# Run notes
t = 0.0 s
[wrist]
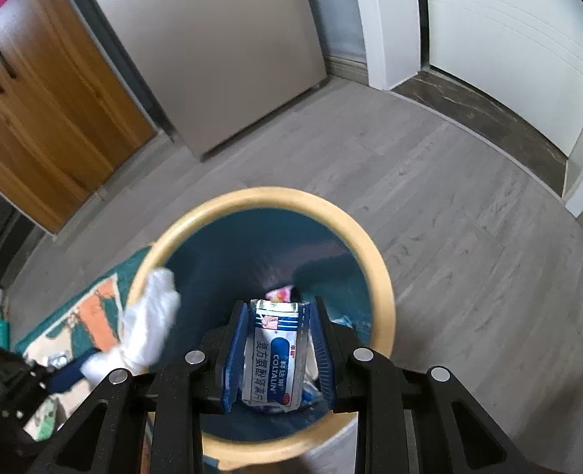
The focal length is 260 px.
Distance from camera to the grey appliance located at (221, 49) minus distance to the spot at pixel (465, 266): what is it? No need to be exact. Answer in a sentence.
The grey appliance located at (221, 49) is farther from the camera than the spot at pixel (465, 266) by 5 in.
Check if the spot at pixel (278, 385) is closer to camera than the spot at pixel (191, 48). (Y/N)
Y
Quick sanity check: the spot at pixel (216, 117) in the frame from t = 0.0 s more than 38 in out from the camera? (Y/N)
N
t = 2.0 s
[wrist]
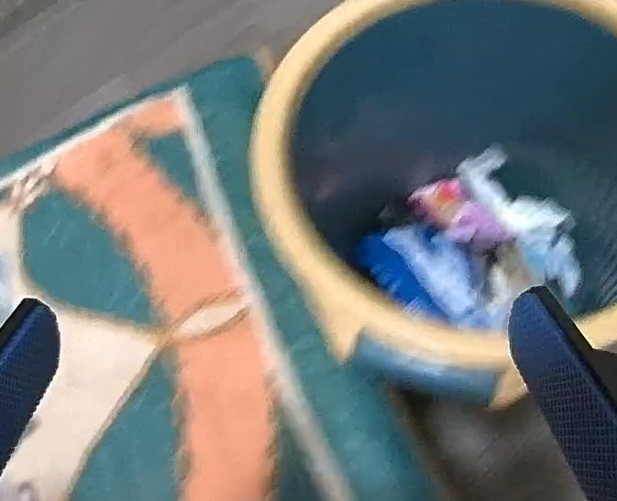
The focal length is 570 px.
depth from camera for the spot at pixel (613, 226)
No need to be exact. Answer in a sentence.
The spot at pixel (613, 226) appears at a camera distance of 15 in.
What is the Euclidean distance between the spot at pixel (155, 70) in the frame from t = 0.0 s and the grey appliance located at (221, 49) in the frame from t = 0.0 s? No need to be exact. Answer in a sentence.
The actual distance between the spot at pixel (155, 70) in the frame from t = 0.0 s and the grey appliance located at (221, 49) in the frame from t = 0.0 s is close to 7 in.
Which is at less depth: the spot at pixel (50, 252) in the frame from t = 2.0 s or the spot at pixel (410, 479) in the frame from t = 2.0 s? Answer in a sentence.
Of the spot at pixel (50, 252) in the frame from t = 2.0 s and the spot at pixel (410, 479) in the frame from t = 2.0 s, the one in front from the camera's view is the spot at pixel (410, 479) in the frame from t = 2.0 s.
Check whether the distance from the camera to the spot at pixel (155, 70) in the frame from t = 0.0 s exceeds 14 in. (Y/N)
Y
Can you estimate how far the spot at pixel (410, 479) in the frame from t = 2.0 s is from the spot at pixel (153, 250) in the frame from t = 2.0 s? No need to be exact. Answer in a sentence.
The segment joining the spot at pixel (153, 250) in the frame from t = 2.0 s and the spot at pixel (410, 479) in the frame from t = 2.0 s has a length of 7 in.
